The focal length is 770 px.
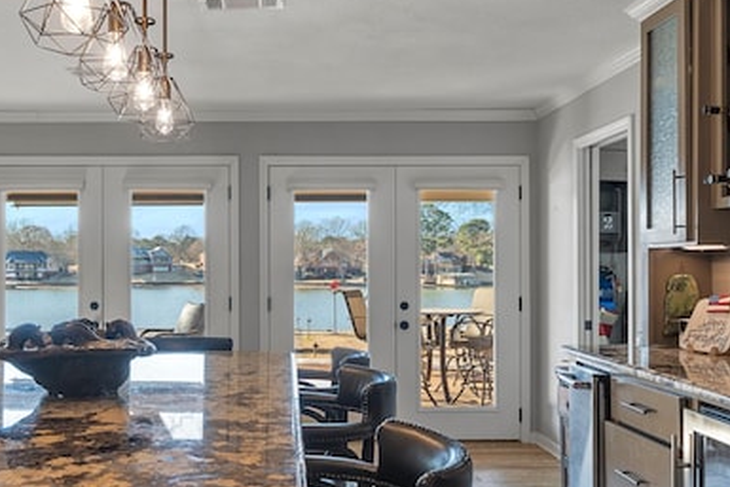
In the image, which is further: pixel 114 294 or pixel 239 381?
pixel 114 294

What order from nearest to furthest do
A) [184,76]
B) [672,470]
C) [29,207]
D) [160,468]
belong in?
[160,468] < [672,470] < [184,76] < [29,207]

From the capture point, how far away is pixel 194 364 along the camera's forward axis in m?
2.50

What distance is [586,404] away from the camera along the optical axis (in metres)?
3.12

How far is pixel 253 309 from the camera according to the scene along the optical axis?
5419 mm

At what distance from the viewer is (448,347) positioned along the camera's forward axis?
560 cm

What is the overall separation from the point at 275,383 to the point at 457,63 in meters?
2.72

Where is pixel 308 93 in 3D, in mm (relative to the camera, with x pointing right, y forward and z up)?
(-375, 4986, 971)

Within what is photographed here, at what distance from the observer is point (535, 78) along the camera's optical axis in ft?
15.5

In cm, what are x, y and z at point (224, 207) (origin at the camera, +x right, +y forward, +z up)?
(-101, 543, 26)

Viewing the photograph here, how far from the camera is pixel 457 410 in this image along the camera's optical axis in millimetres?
5596

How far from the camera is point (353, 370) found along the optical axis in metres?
2.48

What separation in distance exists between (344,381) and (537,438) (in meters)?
3.38

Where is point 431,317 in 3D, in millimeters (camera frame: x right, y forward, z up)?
(466, 5569, -532)

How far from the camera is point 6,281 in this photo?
17.5ft

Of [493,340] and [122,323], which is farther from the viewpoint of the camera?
[493,340]

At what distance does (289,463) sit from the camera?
48.1 inches

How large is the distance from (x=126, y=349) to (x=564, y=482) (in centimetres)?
247

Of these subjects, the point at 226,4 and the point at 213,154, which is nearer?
the point at 226,4

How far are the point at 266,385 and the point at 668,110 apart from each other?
2035 millimetres

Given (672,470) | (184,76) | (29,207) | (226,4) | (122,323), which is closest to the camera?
(122,323)

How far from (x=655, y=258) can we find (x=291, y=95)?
2555 mm

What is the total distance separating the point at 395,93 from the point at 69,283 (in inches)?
105
